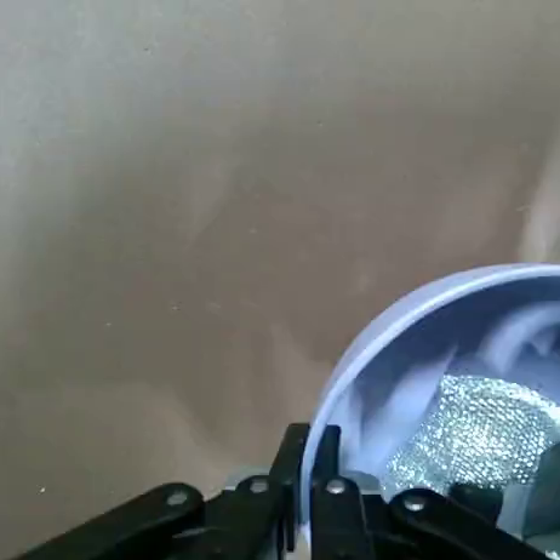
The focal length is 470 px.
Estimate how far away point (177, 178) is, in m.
0.160
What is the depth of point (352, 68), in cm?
15.8
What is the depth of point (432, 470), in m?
0.173
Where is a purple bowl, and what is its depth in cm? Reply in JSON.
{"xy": [519, 304], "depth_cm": 15.2}
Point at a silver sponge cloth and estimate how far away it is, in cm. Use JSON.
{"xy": [483, 429], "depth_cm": 17.2}
